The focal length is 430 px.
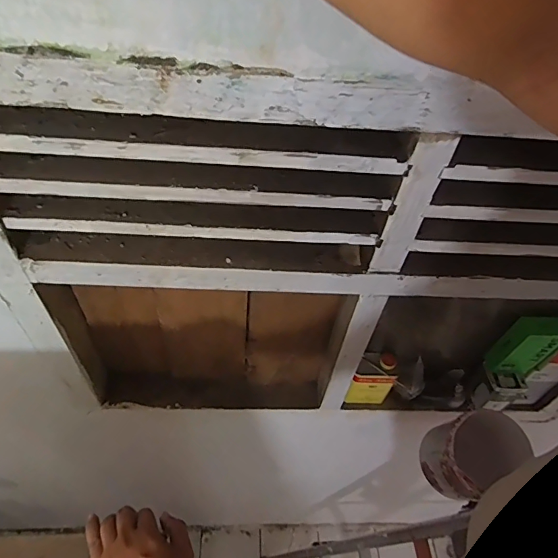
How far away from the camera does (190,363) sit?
1.10 m

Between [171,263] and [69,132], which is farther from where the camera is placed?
[171,263]

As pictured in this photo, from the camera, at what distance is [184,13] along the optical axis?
1.331 ft

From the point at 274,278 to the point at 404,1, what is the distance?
48.9 cm

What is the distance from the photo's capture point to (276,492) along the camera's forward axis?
97.53 inches

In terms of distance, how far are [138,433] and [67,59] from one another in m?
1.93

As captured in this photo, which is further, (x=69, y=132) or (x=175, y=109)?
(x=69, y=132)

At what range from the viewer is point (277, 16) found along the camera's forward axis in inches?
16.06

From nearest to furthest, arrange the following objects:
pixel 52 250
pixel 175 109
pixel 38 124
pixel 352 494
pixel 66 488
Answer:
1. pixel 175 109
2. pixel 38 124
3. pixel 52 250
4. pixel 66 488
5. pixel 352 494

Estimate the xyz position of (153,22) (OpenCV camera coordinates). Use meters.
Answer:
(-0.120, -0.246, 0.411)

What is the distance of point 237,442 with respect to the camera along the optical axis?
2341mm

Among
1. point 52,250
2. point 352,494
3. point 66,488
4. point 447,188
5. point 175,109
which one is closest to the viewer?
point 175,109

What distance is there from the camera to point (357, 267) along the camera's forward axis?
71.5 cm

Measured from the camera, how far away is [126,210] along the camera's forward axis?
641 mm

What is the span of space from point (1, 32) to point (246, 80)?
0.790 feet

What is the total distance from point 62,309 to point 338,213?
0.56 metres

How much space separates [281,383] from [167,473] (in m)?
1.40

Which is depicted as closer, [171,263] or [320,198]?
[320,198]

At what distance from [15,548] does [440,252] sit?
698 millimetres

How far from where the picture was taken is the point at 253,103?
1.568 ft

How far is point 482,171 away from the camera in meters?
0.56

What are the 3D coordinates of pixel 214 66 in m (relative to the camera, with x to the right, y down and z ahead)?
(-0.067, -0.221, 0.446)

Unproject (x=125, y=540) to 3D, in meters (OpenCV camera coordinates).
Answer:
(-0.166, 0.285, 0.466)
